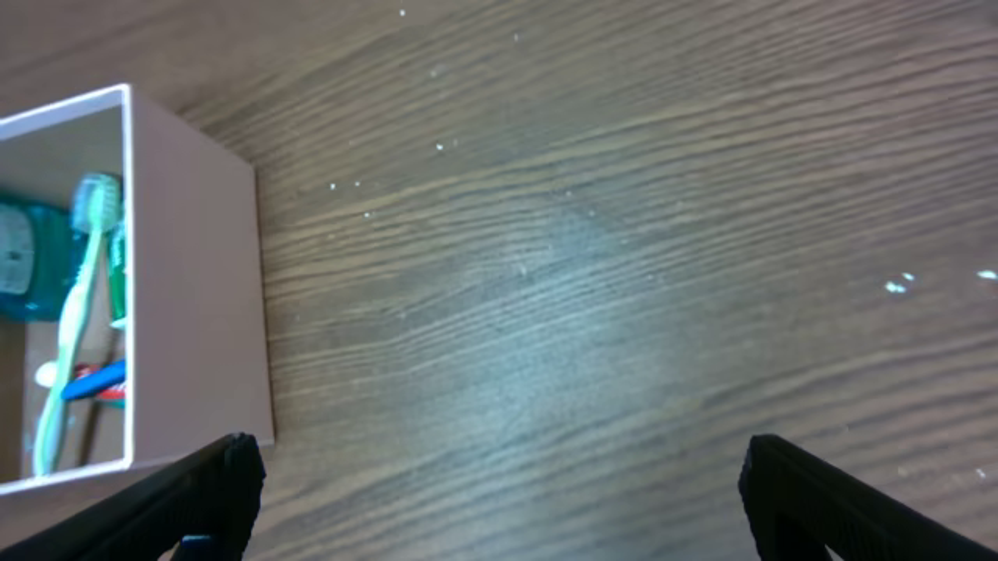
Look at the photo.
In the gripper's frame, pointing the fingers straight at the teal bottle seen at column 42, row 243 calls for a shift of 29.3 centimeters left and 4.3 centimeters down.
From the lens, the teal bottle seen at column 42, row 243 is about 32.3 centimeters away.
